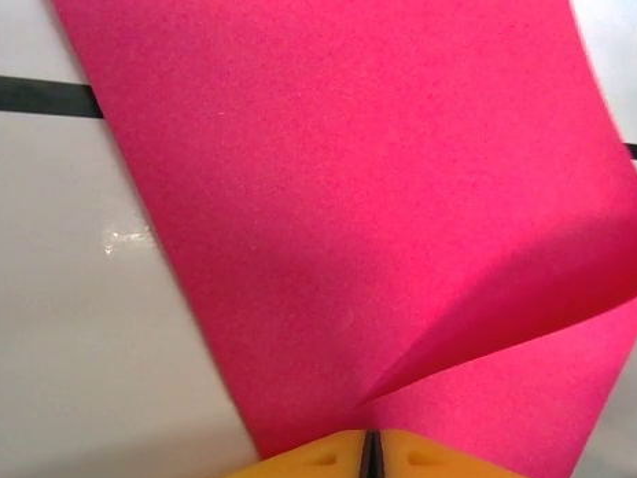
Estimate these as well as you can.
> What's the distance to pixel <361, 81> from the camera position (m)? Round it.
about 0.09 meters
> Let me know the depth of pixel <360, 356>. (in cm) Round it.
about 9 centimeters
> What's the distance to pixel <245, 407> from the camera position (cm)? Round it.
about 8 centimeters
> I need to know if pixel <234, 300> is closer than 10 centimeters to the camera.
yep
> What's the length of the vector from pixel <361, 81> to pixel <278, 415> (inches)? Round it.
about 2 inches
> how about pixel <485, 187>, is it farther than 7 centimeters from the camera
yep
